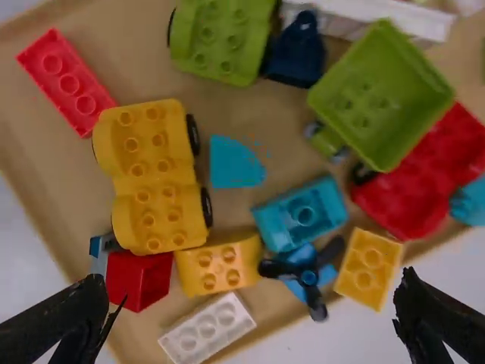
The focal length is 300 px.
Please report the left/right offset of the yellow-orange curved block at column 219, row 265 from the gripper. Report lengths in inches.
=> Roughly 0.8 inches to the left for the yellow-orange curved block at column 219, row 265.
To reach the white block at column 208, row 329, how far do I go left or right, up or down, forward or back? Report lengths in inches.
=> 1.2 inches to the left, 4.6 inches down and 3.0 inches forward.
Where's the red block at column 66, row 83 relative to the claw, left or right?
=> For the red block at column 66, row 83, it's left.
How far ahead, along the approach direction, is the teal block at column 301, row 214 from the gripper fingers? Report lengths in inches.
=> Close to 3.9 inches.
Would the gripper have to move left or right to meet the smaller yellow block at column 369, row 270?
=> Right!
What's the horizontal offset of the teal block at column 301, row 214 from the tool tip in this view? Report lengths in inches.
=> 1.4 inches to the right, roughly.
